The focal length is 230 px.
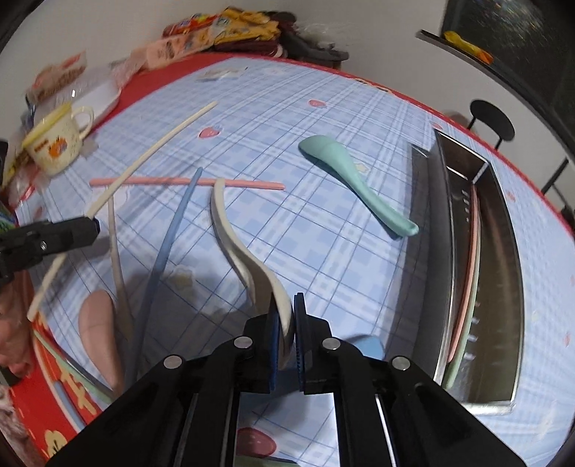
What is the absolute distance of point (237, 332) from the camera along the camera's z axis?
0.419 ft

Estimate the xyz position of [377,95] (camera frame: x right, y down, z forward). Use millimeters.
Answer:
(170, -262, 349)

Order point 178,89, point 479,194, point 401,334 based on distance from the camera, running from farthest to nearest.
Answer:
point 178,89, point 479,194, point 401,334

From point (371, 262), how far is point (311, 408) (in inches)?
4.28

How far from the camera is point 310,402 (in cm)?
10.6

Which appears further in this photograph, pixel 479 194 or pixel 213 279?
pixel 479 194

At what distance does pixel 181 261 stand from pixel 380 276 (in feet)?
0.471

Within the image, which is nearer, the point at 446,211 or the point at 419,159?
the point at 446,211

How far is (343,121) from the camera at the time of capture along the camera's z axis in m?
0.268

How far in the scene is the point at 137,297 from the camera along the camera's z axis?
13.2 centimetres

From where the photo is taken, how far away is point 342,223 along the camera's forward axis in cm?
17.7

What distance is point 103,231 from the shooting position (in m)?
0.158

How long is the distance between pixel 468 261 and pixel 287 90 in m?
0.344

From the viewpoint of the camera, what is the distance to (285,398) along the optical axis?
107mm

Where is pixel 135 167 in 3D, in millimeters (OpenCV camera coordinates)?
(-96, -43, 117)

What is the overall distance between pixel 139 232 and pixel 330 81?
1.333 ft

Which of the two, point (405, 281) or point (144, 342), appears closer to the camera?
point (144, 342)

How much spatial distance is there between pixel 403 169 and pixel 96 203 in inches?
11.10

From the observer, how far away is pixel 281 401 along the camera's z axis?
105 millimetres

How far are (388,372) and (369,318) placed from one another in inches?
2.99

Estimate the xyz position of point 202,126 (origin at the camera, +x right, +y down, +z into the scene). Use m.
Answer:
(-0.104, -0.132, 0.246)

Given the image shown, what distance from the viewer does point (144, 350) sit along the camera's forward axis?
11.3cm

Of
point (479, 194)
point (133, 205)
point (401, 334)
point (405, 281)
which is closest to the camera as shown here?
point (401, 334)
